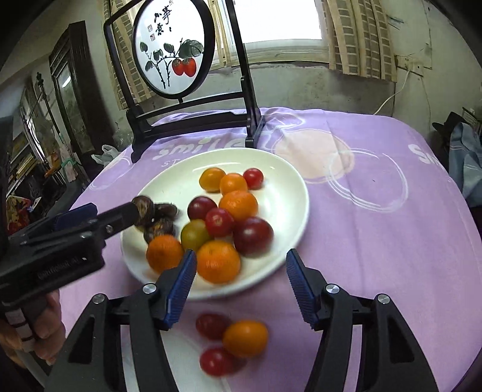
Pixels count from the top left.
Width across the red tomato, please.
The width across the red tomato works out to 2.8 centimeters.
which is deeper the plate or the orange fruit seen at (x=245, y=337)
Of the plate and the orange fruit seen at (x=245, y=337), the camera is farther from the plate.
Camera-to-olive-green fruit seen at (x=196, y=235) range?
The olive-green fruit seen at (x=196, y=235) has a depth from the camera of 18.6 centimeters.
